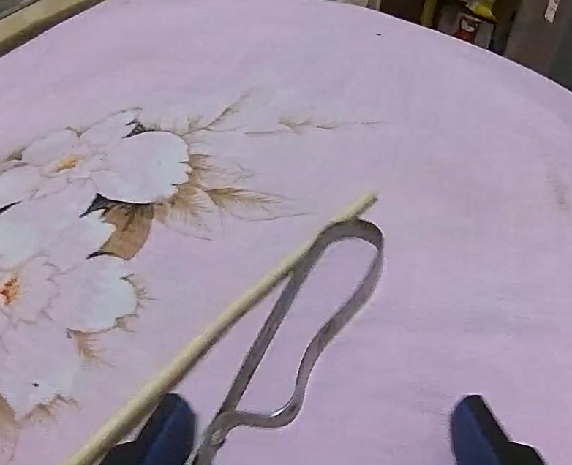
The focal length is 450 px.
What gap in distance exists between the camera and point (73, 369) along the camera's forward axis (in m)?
0.124

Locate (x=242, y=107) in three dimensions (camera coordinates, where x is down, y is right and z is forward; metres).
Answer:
(-0.066, -0.023, 0.232)

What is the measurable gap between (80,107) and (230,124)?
0.311 ft

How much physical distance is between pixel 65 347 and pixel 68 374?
1.0 cm

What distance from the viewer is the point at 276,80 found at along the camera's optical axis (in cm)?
25.5

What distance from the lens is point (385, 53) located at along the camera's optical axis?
299 mm

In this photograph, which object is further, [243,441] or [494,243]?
[494,243]

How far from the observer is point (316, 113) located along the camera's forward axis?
23.1 centimetres

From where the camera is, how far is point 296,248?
0.163 m

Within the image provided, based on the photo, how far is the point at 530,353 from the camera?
0.432 feet

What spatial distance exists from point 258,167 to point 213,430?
117 mm

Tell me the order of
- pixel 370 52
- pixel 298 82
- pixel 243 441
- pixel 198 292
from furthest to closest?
pixel 370 52 > pixel 298 82 > pixel 198 292 > pixel 243 441

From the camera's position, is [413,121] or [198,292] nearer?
[198,292]

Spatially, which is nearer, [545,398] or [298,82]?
[545,398]

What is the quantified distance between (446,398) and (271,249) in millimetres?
79

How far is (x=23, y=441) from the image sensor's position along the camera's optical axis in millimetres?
105

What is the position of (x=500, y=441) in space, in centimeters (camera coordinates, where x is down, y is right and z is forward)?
(4.6, 4.8, 8.5)

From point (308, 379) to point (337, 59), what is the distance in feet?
0.735

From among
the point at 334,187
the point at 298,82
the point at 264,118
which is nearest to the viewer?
the point at 334,187

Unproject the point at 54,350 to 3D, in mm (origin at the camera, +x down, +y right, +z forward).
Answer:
(36, -75, 128)

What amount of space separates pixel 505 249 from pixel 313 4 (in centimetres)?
29.9

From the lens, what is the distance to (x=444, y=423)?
0.115 m

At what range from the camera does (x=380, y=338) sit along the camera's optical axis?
13.6 centimetres
